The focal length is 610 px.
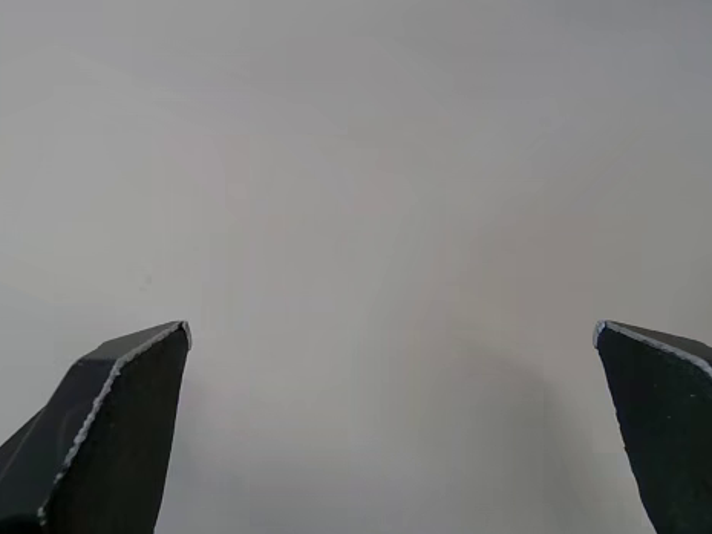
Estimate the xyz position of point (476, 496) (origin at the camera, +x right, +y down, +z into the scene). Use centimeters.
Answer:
(2.1, 4.1, 10.4)

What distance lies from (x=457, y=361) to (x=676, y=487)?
0.05 m

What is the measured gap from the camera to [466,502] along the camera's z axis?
0.343 ft

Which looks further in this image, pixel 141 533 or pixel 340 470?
pixel 340 470

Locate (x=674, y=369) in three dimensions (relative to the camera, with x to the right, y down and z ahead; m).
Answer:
(0.041, 0.013, 0.078)

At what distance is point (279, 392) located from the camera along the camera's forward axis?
12.2 cm

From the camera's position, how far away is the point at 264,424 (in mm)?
116

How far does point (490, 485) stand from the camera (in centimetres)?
10.5

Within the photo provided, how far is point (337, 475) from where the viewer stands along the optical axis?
0.11m

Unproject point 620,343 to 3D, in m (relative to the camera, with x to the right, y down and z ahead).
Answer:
(0.040, 0.012, 0.091)

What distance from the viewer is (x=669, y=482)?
0.256 feet

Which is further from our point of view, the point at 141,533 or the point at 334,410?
the point at 334,410

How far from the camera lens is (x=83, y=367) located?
72 mm

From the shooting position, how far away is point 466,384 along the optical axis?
0.12 m

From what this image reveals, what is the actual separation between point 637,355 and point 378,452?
0.05 m

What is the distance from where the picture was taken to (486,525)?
0.10m

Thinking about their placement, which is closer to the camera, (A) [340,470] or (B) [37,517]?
(B) [37,517]

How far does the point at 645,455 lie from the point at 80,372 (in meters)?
0.08

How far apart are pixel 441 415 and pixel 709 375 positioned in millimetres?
55
